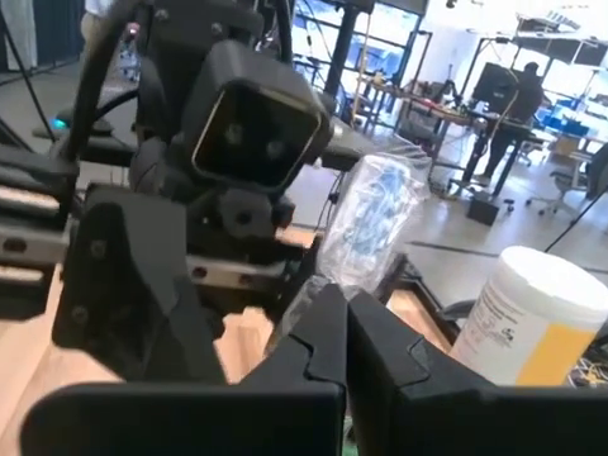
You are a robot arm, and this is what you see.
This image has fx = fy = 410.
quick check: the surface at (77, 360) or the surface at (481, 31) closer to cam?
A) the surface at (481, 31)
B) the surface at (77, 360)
B
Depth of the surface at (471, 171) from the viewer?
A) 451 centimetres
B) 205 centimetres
A
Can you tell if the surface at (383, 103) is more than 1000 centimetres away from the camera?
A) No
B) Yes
A
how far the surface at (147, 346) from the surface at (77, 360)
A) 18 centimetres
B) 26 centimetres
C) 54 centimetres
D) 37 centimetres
D
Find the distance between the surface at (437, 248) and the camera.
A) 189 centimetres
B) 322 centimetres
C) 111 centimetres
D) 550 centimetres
B
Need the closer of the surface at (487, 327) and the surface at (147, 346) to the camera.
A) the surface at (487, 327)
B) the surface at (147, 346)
B
